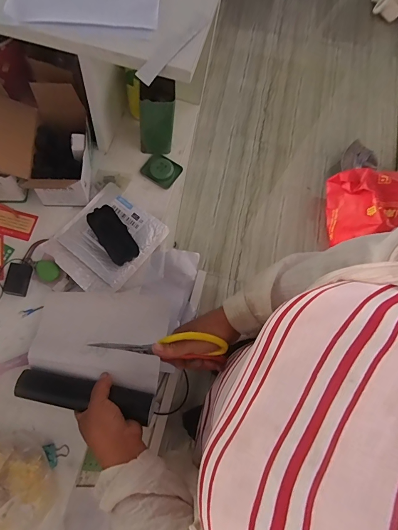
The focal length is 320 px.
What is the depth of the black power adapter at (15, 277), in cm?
55.4
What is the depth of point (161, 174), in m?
0.62
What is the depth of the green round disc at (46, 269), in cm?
56.4
